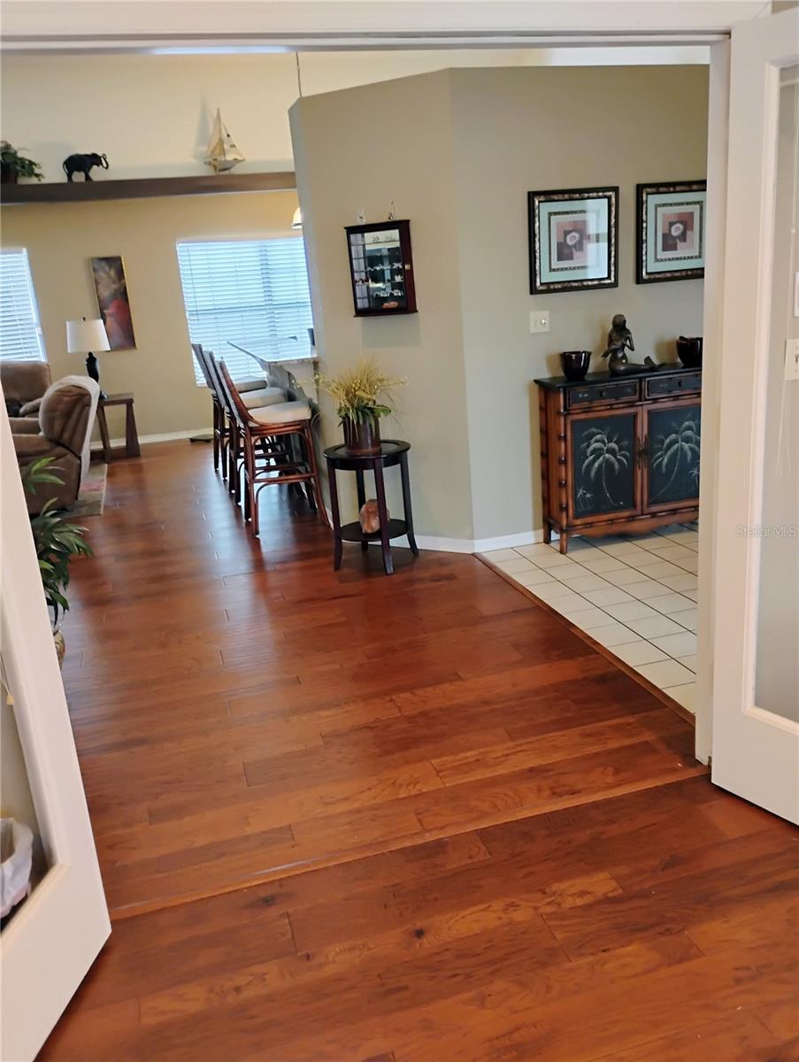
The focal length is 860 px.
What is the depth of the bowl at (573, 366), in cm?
454.2
